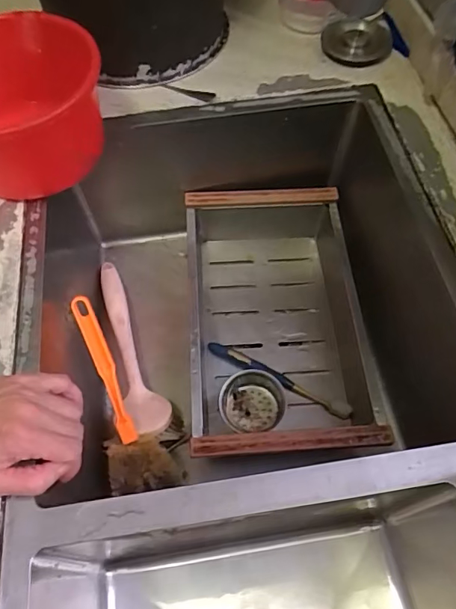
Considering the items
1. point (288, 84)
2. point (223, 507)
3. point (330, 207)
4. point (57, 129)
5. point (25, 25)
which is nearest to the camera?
point (223, 507)

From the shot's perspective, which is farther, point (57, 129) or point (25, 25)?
point (25, 25)

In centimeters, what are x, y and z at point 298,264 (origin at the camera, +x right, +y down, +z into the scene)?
(9.9, -5.6, 65.6)

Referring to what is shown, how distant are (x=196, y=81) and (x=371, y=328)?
1.427ft

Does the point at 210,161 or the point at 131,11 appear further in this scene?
the point at 210,161

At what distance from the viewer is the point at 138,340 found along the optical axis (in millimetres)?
616

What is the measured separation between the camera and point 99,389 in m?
0.50

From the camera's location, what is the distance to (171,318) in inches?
24.73

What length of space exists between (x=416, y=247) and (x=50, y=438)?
0.53 meters

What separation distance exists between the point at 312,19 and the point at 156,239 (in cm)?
34.2

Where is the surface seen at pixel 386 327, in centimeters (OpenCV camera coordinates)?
(24.2, 3.5, 71.7)

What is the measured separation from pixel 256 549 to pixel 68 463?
0.23m

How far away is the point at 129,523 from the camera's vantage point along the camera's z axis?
1.065 feet

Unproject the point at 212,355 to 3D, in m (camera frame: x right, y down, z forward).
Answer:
(-0.019, 0.065, 0.586)

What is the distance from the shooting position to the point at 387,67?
0.56 meters

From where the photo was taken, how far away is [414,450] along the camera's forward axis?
0.35 meters

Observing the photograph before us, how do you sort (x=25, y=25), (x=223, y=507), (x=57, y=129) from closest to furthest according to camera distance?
(x=223, y=507), (x=57, y=129), (x=25, y=25)

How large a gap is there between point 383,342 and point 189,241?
33.7 cm

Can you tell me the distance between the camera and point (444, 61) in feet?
1.61

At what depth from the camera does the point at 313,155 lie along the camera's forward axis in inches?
23.47

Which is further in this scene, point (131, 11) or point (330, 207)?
point (330, 207)

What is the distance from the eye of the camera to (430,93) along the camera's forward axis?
0.52 metres

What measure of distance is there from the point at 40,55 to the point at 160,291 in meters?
0.31
